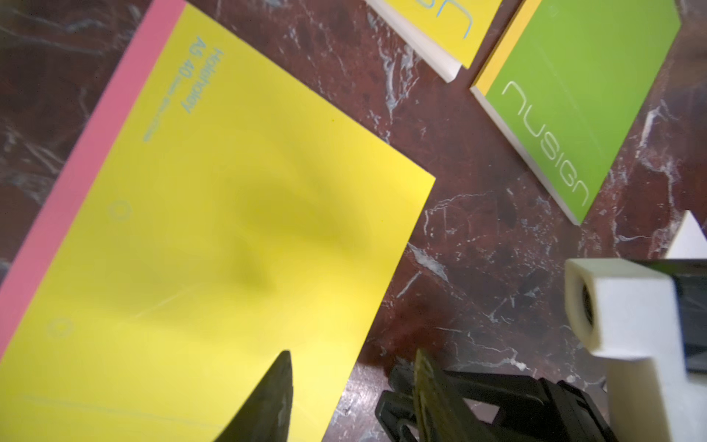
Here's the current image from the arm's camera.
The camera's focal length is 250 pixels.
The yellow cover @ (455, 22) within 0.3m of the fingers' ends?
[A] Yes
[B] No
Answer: [A]
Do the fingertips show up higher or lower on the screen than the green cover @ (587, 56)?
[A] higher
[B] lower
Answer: [B]
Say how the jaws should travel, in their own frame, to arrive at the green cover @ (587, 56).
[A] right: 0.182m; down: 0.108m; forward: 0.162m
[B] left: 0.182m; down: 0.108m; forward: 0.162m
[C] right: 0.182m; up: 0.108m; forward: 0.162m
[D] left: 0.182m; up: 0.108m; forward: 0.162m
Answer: [C]
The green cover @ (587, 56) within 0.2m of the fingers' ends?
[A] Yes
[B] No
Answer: [B]
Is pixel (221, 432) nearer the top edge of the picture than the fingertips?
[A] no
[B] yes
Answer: [A]
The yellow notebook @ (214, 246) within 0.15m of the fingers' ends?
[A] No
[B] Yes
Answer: [B]
